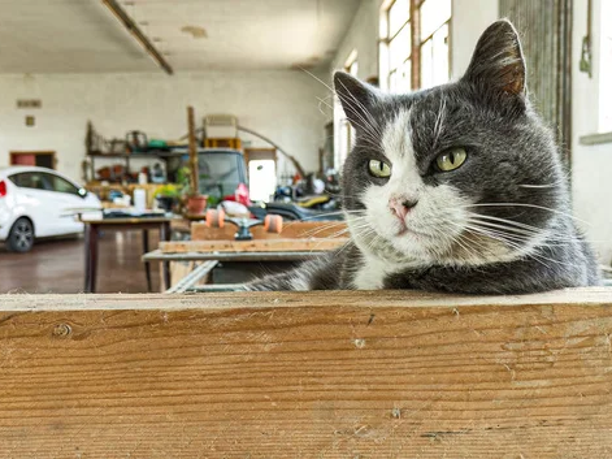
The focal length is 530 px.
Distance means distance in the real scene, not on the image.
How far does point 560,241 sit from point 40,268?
603cm

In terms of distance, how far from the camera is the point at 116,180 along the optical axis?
12.9m

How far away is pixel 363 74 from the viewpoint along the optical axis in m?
8.78

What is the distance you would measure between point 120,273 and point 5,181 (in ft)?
11.3

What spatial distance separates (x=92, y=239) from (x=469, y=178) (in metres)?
4.13

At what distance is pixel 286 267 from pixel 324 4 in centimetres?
702

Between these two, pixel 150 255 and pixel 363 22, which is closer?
pixel 150 255

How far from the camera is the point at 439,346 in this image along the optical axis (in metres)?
0.53

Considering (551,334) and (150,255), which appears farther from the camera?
(150,255)

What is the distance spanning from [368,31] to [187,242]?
680 centimetres

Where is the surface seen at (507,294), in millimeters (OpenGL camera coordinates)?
(239, -77, -642)

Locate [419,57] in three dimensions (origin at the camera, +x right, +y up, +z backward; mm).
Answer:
(1199, 1825, -5697)

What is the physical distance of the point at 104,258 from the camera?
6.69 m

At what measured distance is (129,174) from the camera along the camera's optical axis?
13.0 m

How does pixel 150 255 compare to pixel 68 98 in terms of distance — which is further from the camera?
pixel 68 98

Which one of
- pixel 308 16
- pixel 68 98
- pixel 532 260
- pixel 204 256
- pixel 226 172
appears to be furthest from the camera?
pixel 68 98

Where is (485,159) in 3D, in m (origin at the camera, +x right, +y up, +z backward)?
(0.24, 0.10, -0.74)

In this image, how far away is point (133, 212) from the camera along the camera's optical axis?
15.6 feet

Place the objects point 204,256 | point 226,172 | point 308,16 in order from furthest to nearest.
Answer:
point 308,16 > point 226,172 > point 204,256

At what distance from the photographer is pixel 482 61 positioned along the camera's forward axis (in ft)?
2.59

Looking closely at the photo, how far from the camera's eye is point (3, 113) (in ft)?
43.2

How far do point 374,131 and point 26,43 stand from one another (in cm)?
1157

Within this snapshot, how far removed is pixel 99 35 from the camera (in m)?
9.81
